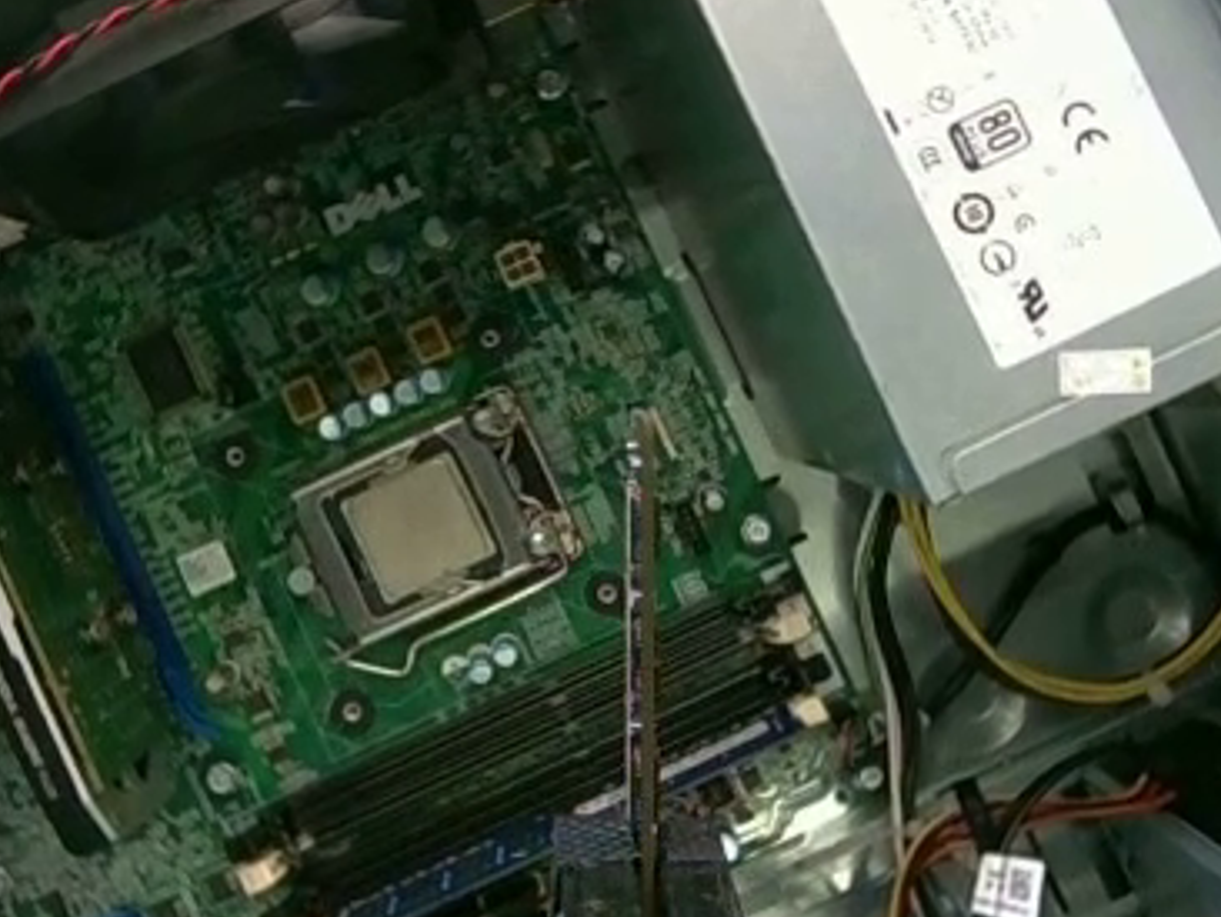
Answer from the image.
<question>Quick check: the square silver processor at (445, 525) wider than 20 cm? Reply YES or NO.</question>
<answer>NO</answer>
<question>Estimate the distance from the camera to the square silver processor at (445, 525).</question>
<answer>Looks like 35.0 cm.</answer>
